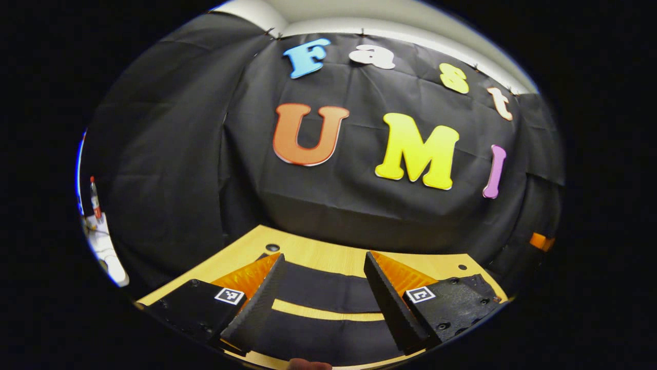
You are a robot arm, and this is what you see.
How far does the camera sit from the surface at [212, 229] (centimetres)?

66.4

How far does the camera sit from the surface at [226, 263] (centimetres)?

36.8

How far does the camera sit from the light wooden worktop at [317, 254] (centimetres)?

54.8

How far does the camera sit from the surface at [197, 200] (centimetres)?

60.0

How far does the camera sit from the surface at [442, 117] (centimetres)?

52.6

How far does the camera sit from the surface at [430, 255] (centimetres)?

60.4

